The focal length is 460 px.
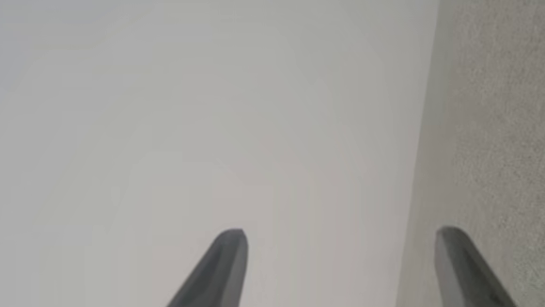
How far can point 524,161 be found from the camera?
0.22 m

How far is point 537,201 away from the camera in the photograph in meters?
0.21

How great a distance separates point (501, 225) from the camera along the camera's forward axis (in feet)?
0.83

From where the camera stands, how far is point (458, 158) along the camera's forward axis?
0.33 m

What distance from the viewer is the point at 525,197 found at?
0.22 m

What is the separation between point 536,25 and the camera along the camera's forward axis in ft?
0.69
